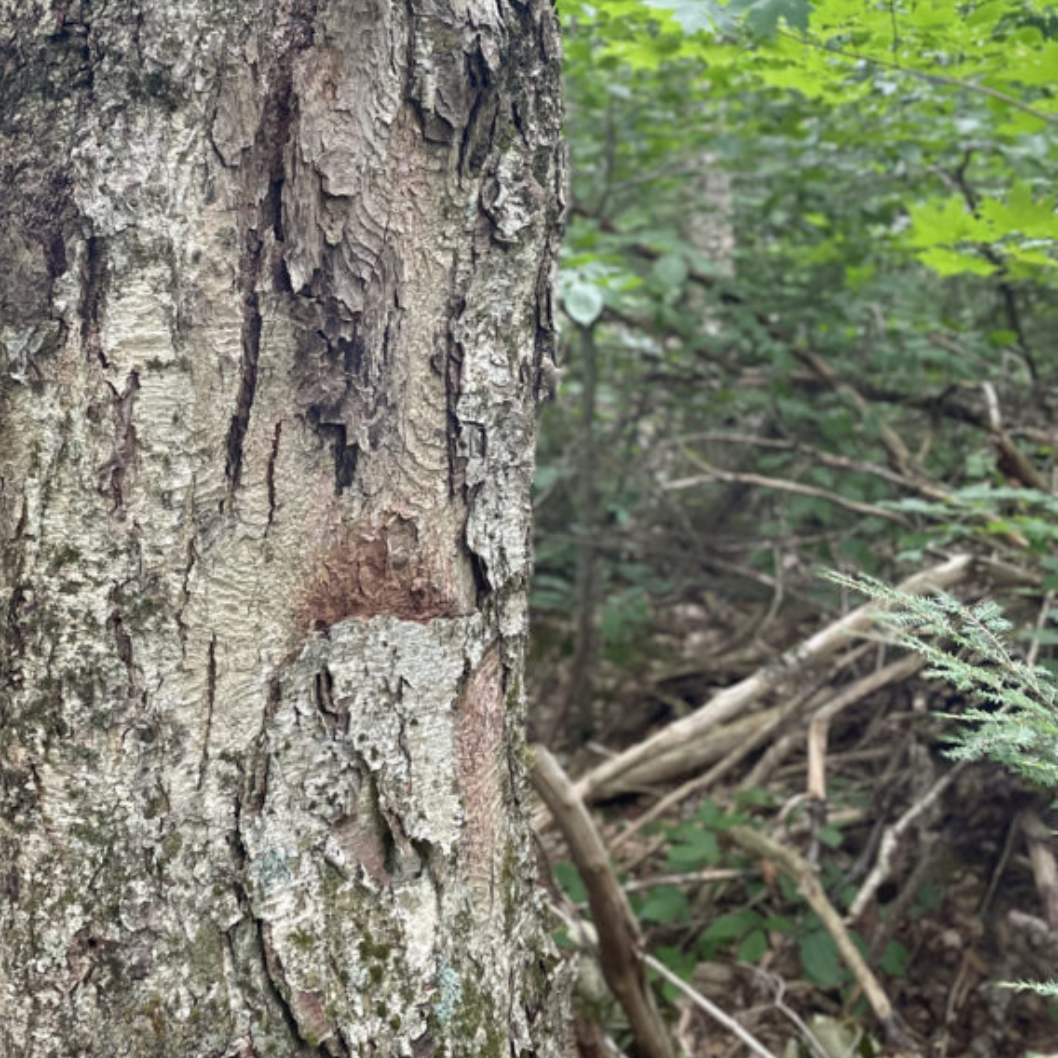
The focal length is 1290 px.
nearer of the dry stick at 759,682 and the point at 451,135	point at 451,135
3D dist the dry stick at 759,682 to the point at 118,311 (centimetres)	163.3
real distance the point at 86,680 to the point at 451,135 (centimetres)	53.4
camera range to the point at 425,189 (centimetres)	107.3
